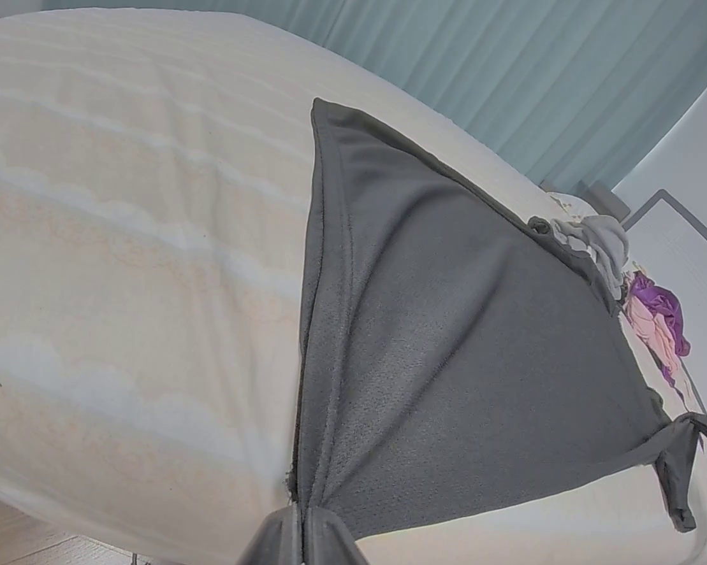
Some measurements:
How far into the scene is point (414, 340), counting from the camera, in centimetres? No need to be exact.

16 cm

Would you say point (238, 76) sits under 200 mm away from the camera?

Nope

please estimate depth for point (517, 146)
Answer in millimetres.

1656 mm

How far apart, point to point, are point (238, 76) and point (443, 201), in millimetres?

267 mm

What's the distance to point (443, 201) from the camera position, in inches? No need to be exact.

12 in

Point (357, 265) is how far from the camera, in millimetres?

178 mm

